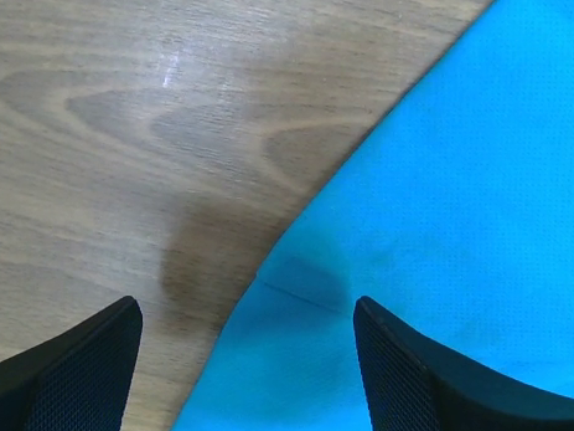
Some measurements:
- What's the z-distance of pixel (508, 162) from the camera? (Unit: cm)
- around 15 centimetres
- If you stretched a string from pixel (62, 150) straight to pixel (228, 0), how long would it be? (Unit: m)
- around 0.07 metres
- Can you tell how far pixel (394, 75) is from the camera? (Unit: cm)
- around 15 centimetres
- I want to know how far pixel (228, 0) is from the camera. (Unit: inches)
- around 6 inches
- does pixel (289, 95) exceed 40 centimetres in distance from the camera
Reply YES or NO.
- NO
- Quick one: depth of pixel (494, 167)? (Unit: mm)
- around 152 millimetres
